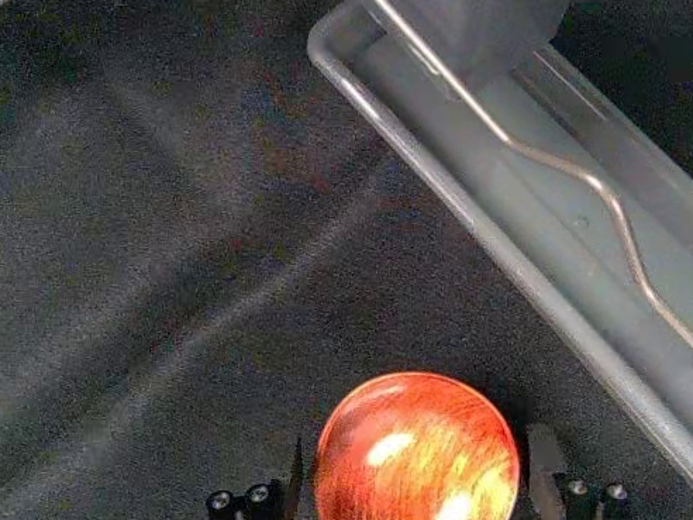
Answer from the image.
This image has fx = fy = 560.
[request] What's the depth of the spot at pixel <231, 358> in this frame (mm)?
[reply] 205 mm
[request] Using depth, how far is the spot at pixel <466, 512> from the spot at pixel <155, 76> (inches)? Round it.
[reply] 8 in
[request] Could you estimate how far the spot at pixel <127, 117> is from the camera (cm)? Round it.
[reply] 23 cm
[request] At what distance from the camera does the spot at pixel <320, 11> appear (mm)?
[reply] 227 mm
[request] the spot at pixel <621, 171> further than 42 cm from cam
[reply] nope
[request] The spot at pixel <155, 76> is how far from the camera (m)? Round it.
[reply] 0.23 m
